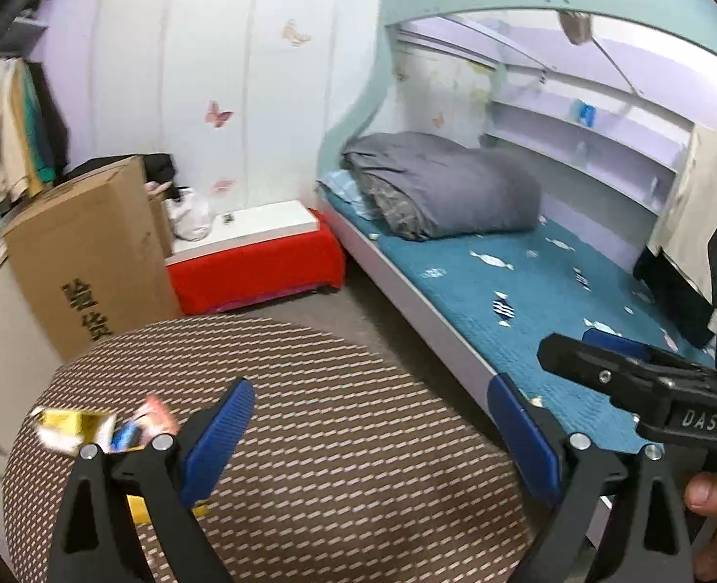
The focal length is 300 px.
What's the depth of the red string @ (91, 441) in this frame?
no red string in this image
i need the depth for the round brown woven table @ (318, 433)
242 mm
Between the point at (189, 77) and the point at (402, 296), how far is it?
1309 mm
